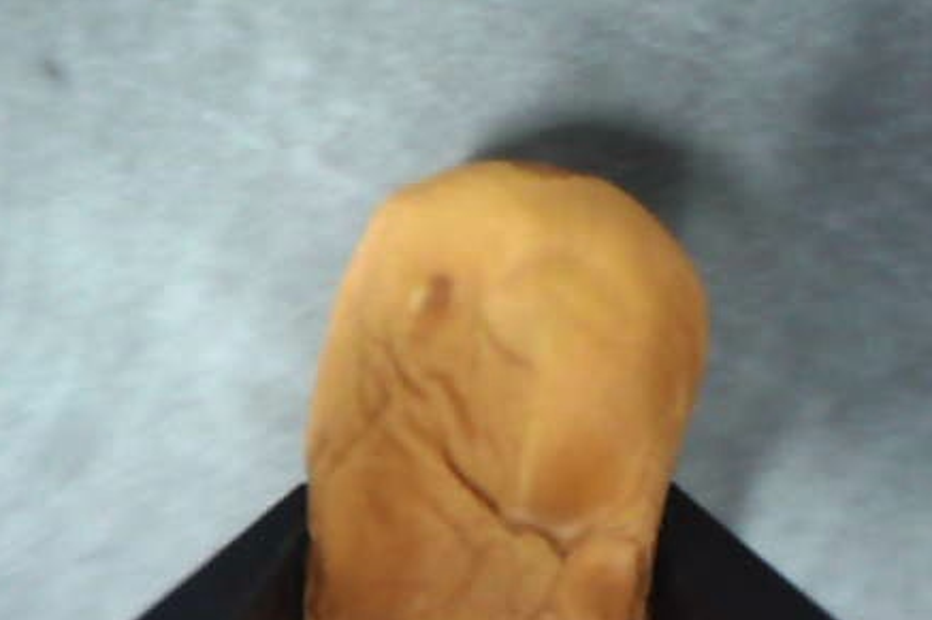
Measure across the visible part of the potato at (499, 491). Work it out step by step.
Physical span ≈ 3.9 cm
Opposite edges: (307, 468), (663, 512)
Span in the image = √((663 − 307)² + (512 − 468)²) = 359 px
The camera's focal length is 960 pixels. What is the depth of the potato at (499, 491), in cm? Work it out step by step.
Distance = focal length × physical span / span in the image = 960 × 3.9 / 359 = 10.4 cm
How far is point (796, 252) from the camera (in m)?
0.138
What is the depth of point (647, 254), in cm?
10.4
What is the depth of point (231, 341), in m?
0.156
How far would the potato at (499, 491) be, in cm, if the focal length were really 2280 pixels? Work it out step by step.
Distance = focal length × physical span / span in the image = 2280 × 3.9 / 359 = 24.8 cm
